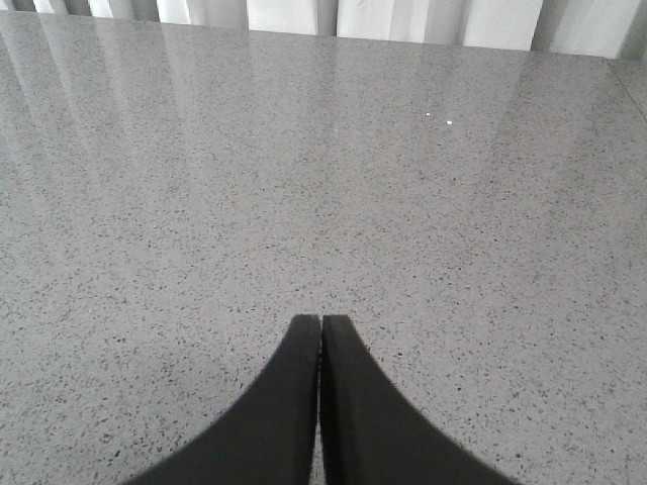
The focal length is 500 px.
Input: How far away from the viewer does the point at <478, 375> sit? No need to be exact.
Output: 34 centimeters
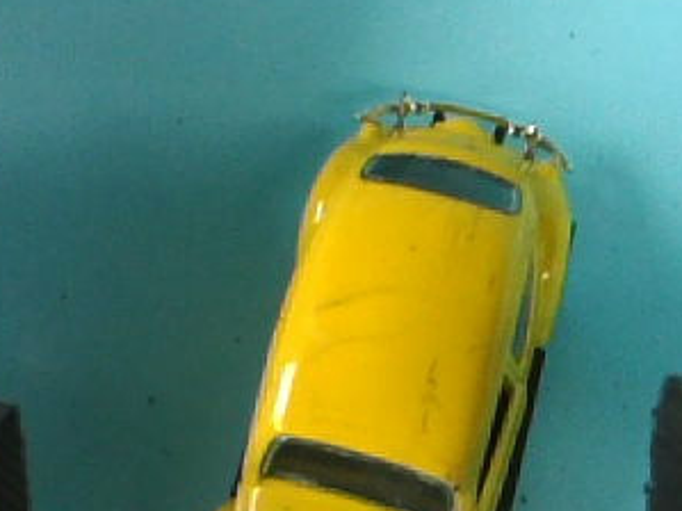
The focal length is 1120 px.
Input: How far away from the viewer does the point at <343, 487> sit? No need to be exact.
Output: 18 centimeters
